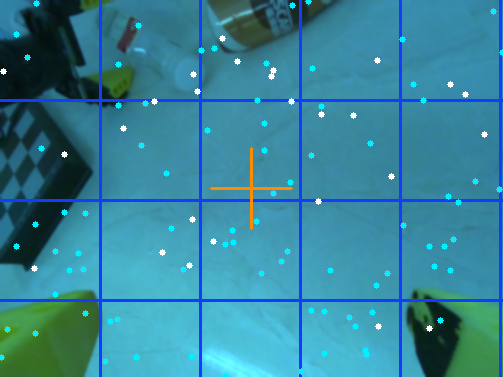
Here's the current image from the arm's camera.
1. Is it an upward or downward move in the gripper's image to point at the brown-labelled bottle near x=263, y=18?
up
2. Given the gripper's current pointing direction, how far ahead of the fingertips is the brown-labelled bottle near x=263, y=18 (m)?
0.261
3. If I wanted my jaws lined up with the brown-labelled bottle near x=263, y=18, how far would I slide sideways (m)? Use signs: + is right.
0.012
